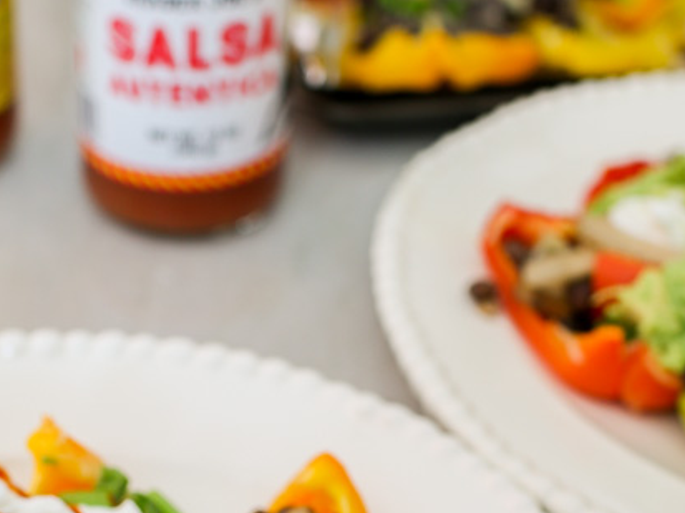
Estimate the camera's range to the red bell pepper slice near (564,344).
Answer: 69.4cm
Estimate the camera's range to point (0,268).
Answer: 79.0cm
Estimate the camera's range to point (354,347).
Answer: 76.1cm
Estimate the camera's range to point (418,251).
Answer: 74.3cm
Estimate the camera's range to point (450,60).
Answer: 82.6cm
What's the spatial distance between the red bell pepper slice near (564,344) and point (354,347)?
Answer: 8.8cm
